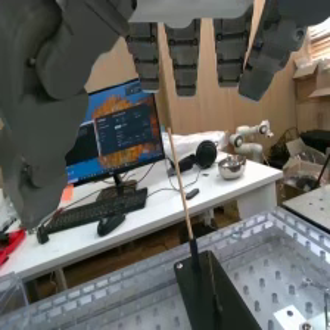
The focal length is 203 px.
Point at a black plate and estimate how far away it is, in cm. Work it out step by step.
Pixel: (217, 295)
Edges: (187, 315), (233, 286)
Span in the image = √((233 - 187)² + (315 - 286)²) = 54 px
True span ≈ 6.9 cm
Distance from the camera = focal length × true span / span in the image = 203 × 6.9 / 54 = 25.9 cm
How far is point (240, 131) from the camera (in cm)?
257.8
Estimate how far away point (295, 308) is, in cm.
23.2
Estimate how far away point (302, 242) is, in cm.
31.8
